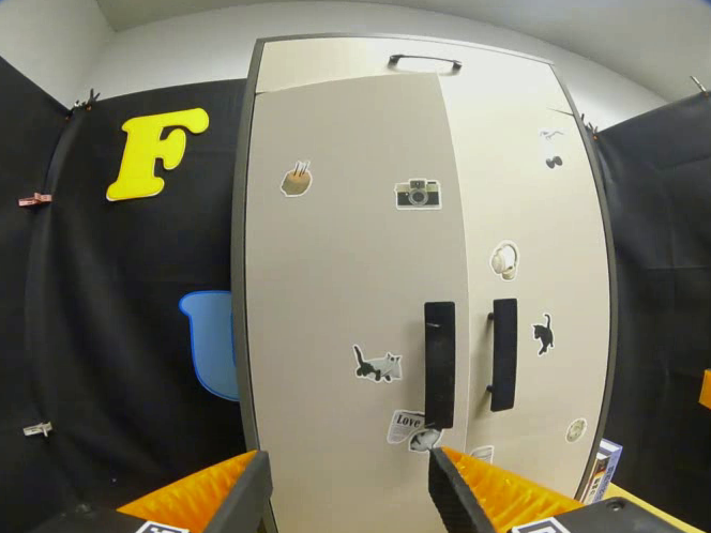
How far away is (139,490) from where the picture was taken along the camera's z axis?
62.0 centimetres

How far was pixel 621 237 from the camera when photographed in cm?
92.9

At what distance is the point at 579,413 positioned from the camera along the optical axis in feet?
1.285

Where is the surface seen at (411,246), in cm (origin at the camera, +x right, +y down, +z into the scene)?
(6.1, -2.5, 36.8)

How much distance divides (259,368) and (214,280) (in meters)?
0.541

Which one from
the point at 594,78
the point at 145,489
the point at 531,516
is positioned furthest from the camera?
the point at 594,78

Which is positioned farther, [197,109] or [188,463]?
[197,109]

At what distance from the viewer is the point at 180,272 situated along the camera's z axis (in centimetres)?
81.5

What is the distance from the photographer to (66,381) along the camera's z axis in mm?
626

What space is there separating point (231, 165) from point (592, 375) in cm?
98.6

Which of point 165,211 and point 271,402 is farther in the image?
point 165,211

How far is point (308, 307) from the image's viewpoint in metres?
0.370

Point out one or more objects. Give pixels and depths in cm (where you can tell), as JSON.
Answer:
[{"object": "small box", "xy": [604, 466], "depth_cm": 50.9}, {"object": "tall pale shoe cabinet", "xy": [349, 226]}]

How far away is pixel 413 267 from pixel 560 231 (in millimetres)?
238

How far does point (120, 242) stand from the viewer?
2.557ft

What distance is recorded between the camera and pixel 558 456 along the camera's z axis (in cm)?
37.8

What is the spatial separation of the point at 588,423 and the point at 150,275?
1.027 metres

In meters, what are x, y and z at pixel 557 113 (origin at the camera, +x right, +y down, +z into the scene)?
(0.340, -0.301, 0.453)
